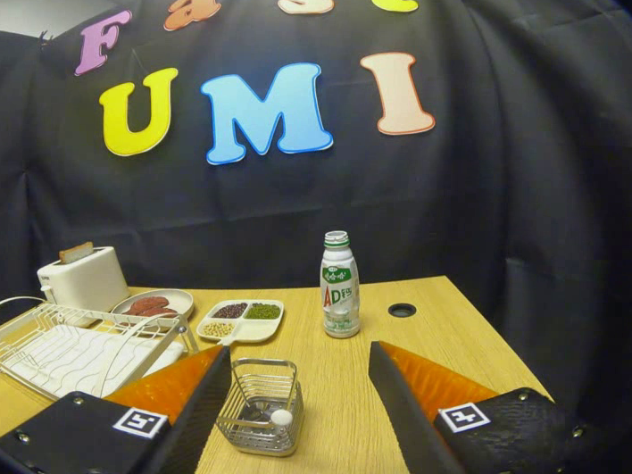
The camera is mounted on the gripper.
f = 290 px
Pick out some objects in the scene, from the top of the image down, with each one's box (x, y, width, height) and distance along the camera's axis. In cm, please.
1. blue letter M: [200, 62, 133, 103], 71.3 cm
2. yellow letter U: [99, 68, 80, 88], 74.3 cm
3. white green bottle: [320, 230, 40, 108], 44.2 cm
4. white toaster: [37, 246, 92, 66], 55.8 cm
5. white divided plate: [111, 289, 83, 31], 64.0 cm
6. white divided plate: [195, 299, 89, 44], 49.0 cm

